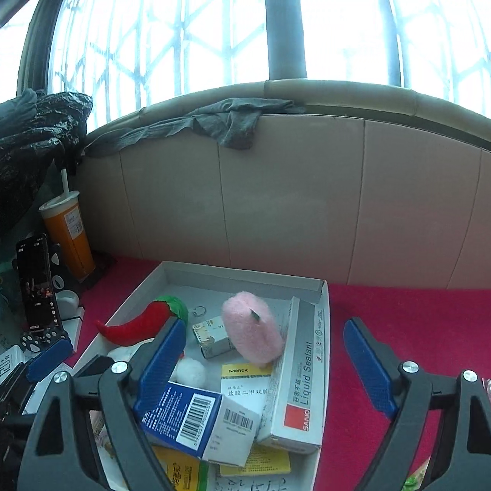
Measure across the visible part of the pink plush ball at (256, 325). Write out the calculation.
Physical size ≈ 4.6 cm
Opposite edges: (229, 340), (274, 317)
Apparent size = √((274 − 229)² + (340 − 317)²) = 51 px
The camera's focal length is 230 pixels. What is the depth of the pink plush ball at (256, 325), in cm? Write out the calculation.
Distance from the camera = focal length × physical size / apparent size = 230 × 4.6 / 51 = 20.7 cm
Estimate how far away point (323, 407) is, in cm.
15.7
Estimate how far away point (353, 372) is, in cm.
22.5
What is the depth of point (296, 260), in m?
0.362
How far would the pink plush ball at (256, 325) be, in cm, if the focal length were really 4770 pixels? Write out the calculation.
Distance from the camera = focal length × physical size / apparent size = 4770 × 4.6 / 51 = 430.2 cm
